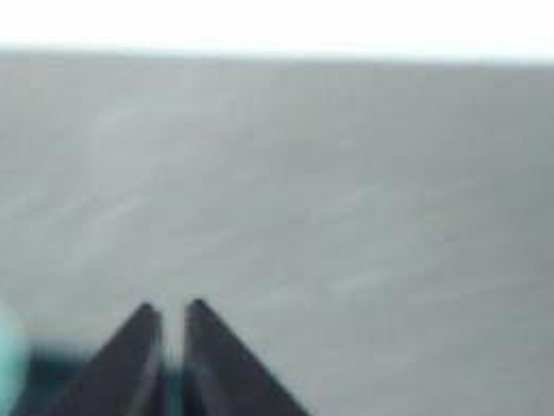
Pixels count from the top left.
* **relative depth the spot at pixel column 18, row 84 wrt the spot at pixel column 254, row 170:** 0.107 metres
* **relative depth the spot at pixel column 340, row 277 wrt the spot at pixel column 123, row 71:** -0.205 metres
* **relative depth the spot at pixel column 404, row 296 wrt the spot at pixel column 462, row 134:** -0.130 metres
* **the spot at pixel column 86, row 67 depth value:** 0.738 metres
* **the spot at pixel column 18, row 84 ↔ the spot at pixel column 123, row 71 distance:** 0.082 metres
